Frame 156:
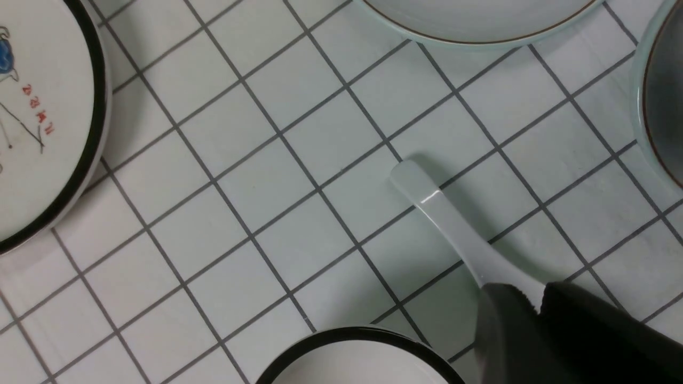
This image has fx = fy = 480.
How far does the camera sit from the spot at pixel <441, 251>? 266 mm.
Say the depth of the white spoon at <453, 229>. 264 mm.
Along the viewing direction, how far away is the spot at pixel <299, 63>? 279 mm.
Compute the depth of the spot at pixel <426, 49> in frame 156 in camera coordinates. 275 mm.
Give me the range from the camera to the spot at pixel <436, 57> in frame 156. 274 mm.
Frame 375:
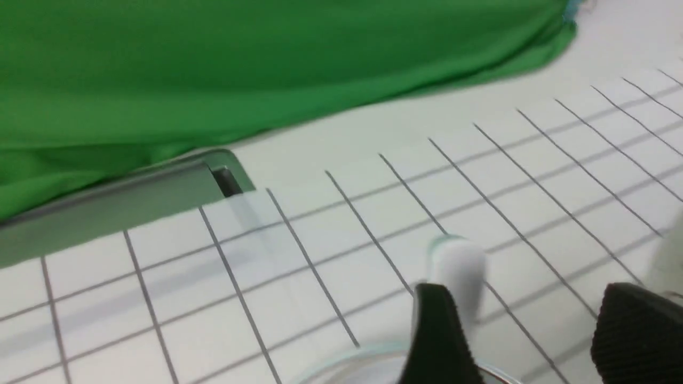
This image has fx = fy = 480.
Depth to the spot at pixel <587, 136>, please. 405 mm.
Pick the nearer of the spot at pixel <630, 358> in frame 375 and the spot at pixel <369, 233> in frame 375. The spot at pixel <630, 358> in frame 375.
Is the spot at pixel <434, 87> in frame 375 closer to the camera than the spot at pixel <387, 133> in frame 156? No.
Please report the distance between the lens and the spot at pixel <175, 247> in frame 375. 298 mm.
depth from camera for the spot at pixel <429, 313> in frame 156 264 mm.
